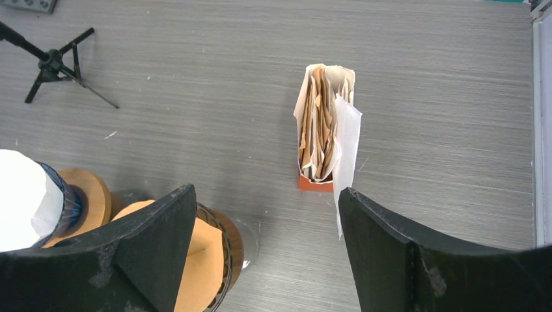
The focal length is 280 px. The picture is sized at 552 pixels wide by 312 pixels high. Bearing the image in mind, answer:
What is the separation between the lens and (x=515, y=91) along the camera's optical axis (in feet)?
1.432

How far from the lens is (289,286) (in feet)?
1.336

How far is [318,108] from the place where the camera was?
0.326m

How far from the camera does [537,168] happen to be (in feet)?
1.333

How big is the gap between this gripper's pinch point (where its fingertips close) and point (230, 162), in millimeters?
320

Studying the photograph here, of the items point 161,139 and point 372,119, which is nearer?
point 372,119

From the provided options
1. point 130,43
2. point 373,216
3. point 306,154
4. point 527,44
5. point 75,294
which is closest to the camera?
point 75,294

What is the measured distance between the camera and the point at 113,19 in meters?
0.558

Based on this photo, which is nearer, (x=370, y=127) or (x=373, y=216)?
(x=373, y=216)

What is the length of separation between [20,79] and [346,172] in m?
0.661

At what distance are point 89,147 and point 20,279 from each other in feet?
1.745

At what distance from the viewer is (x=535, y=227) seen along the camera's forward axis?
1.279 feet

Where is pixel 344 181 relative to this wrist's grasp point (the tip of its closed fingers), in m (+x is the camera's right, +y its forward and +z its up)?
(0.067, 0.100, -0.002)

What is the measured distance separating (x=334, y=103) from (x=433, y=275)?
0.909 feet

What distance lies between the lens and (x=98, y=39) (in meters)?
0.550

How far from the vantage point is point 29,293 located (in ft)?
0.169

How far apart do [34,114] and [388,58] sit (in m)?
0.654

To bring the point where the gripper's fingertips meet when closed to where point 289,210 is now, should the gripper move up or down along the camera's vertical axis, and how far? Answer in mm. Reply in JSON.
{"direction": "down", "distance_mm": 60}

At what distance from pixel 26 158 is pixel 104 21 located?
0.431m

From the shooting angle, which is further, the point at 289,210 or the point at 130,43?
the point at 130,43

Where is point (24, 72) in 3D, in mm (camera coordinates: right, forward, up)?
(-492, 552, 173)

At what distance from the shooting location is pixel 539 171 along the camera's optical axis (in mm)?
404

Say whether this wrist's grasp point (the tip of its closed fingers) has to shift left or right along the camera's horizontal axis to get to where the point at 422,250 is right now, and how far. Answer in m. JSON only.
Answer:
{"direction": "right", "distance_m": 0.040}

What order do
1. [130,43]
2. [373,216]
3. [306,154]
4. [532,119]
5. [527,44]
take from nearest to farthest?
[373,216] < [306,154] < [532,119] < [527,44] < [130,43]

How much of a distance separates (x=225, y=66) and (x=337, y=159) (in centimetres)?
32.0

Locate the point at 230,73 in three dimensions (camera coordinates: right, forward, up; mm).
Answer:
(-75, 500, 154)

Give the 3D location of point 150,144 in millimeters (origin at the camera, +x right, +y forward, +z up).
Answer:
(-212, 485, 26)
